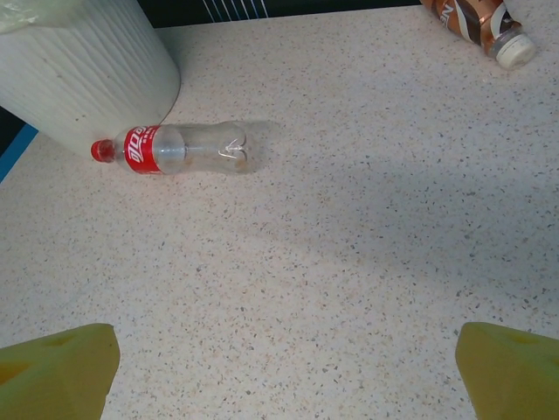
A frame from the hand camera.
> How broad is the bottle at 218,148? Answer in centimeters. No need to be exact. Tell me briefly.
Roughly 6cm.
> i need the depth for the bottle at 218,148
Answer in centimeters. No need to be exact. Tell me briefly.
38cm, roughly.
